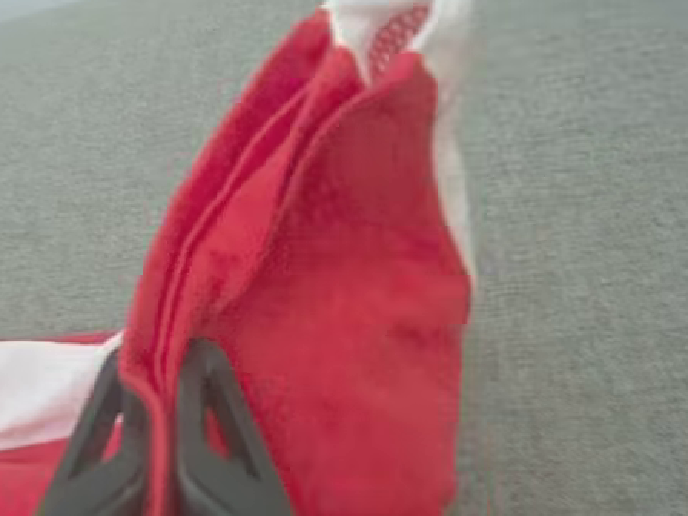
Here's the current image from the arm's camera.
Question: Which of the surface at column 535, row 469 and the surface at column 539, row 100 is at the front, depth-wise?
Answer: surface at column 535, row 469

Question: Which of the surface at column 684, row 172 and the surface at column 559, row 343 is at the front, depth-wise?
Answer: surface at column 559, row 343

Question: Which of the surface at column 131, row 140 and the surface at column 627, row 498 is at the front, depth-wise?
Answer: surface at column 627, row 498

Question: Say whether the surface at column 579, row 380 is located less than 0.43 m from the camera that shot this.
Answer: Yes

